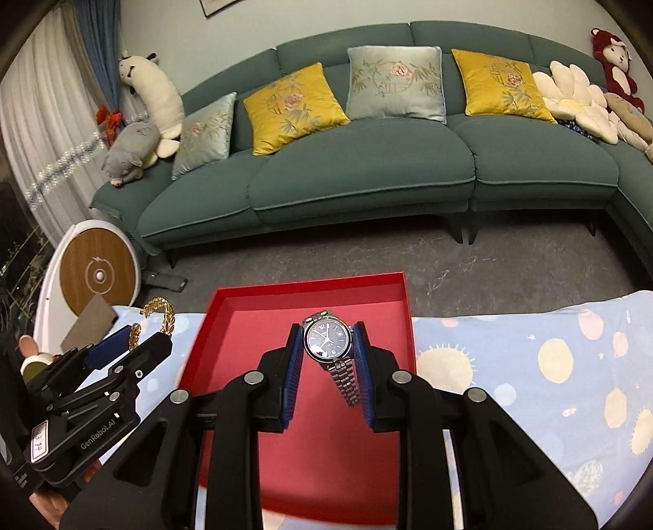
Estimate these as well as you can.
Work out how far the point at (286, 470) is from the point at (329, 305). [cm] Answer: Around 20.1 centimeters.
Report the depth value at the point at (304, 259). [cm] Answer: It's about 101.4 centimeters away.
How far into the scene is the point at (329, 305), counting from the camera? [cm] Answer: Estimated at 30.8 centimeters.
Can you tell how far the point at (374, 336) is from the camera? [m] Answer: About 0.265 meters from the camera.
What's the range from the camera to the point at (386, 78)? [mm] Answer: That's 785 millimeters.
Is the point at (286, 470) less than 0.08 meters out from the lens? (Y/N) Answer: N
